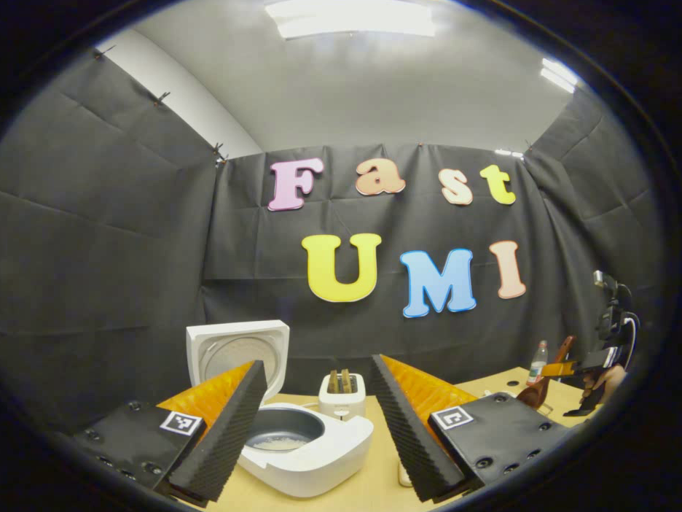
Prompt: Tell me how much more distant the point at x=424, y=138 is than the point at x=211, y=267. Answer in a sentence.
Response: Relative to the camera, the point at x=424, y=138 is deeper than the point at x=211, y=267 by 1622 mm.

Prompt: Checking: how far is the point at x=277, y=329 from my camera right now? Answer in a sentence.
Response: The point at x=277, y=329 sits 543 mm from the camera.

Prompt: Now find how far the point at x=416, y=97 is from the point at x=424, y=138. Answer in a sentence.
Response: From the point at x=424, y=138 to the point at x=416, y=97 it is 807 mm.

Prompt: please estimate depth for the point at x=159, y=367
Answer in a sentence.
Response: The point at x=159, y=367 sits 664 mm from the camera.

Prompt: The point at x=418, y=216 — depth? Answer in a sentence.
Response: The point at x=418, y=216 appears at a camera distance of 1133 mm.

